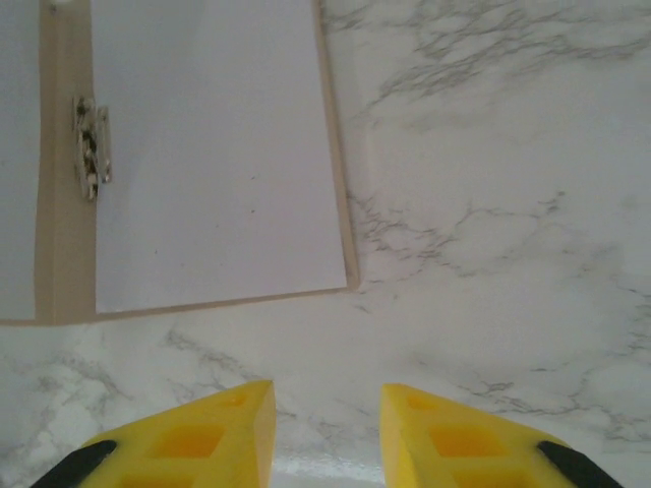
**left or right of the gripper, the flat tan-brown cardboard folder located at [61, 223]? Tell me briefly.**
Should be left.

**What left-right shift would put the TCP in line with the small metal clip located at [91, 147]? Round it. Tell me briefly.**
It comes to 0.22 m left.

**Q: fingertip offset to the thin white rectangular paper sheets located at [214, 153] in gripper frame? Round it. Tell me briefly.**
0.09 m left, 0.01 m up and 0.25 m forward to get there.

**How far is it, along the gripper's heading, from the fingertips to the flat tan-brown cardboard folder located at [61, 223]? Round it. Tell me briefly.**
Around 0.27 m to go.

